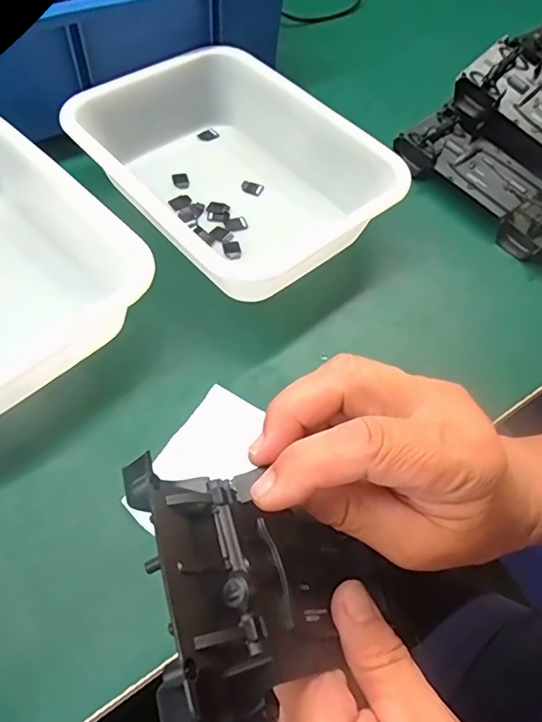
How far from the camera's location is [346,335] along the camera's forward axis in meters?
0.400

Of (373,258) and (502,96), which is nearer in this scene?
(373,258)

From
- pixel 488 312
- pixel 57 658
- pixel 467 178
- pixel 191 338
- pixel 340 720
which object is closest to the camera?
pixel 340 720

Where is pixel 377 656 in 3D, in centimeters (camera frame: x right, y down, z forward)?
(4.0, 11.0, 19.7)

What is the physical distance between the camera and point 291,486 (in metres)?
0.178

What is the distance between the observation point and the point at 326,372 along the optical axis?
191 millimetres

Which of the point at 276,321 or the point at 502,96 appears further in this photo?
the point at 502,96

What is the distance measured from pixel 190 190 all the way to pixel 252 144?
3.26 inches

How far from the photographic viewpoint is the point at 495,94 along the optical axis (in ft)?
1.605

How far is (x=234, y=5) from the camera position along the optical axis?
0.472 m

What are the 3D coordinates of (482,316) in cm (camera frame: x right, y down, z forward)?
(16.9, -3.5, 42.2)

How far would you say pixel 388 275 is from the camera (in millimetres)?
430

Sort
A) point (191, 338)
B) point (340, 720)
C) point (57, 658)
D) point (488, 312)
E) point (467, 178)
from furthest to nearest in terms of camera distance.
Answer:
point (467, 178), point (488, 312), point (191, 338), point (57, 658), point (340, 720)

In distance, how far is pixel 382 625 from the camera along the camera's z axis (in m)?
0.208

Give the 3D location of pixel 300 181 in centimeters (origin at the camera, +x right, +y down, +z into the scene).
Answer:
(2.6, -16.1, 47.4)

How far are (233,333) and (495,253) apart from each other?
0.238 m

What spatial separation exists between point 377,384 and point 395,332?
228mm

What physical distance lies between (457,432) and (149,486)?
10.5 centimetres

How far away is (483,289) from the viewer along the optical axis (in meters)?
0.433

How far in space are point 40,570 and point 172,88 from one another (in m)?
0.414

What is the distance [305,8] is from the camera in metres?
0.742

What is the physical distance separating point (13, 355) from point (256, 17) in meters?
0.382

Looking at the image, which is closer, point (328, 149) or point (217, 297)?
point (217, 297)
